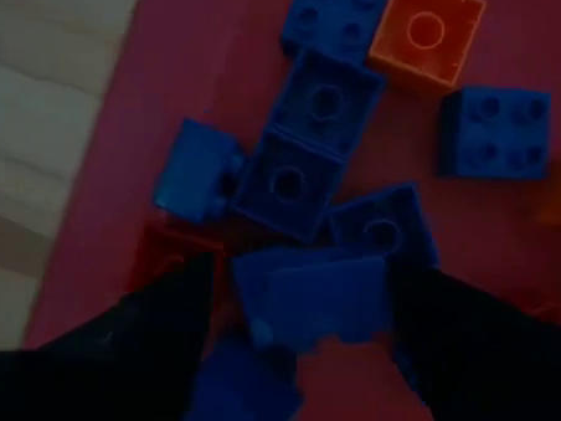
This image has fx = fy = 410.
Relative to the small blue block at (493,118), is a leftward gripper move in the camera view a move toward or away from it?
Away from.
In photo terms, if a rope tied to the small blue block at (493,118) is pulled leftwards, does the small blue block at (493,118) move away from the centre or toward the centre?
Toward the centre.
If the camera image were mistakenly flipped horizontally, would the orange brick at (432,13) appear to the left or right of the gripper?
Left.
